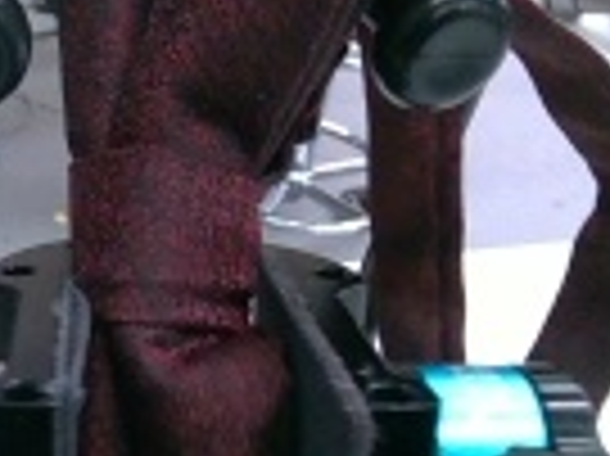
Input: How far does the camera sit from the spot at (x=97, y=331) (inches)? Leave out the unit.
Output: 3.5
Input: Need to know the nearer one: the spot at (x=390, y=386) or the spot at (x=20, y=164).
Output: spot at (x=390, y=386)
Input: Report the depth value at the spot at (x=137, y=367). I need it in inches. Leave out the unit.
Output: 3.4
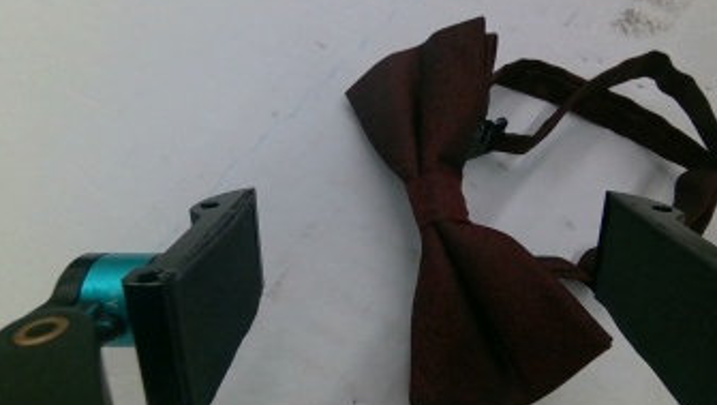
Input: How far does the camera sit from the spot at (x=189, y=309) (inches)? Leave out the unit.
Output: 2.9
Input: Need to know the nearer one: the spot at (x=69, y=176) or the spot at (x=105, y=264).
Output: spot at (x=105, y=264)
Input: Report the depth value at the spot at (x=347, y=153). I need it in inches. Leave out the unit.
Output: 6.7
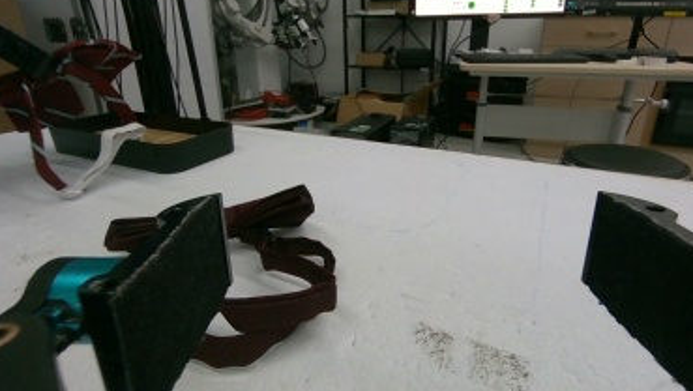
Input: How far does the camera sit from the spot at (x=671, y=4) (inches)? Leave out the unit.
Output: 54.3
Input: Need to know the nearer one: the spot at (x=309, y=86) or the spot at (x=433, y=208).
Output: spot at (x=433, y=208)
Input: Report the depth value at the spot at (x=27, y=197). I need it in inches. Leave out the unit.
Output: 13.9
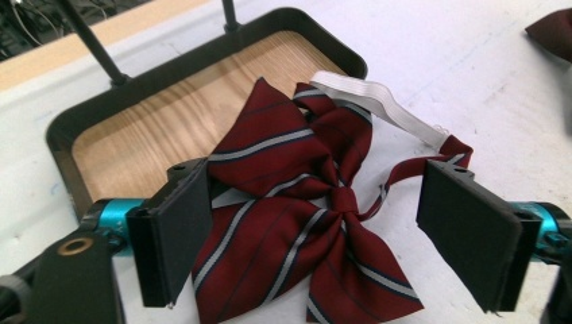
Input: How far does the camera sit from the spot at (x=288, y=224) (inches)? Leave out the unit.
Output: 6.6
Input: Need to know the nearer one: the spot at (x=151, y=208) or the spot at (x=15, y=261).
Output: spot at (x=151, y=208)
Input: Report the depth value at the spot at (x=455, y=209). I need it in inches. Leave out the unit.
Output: 3.3
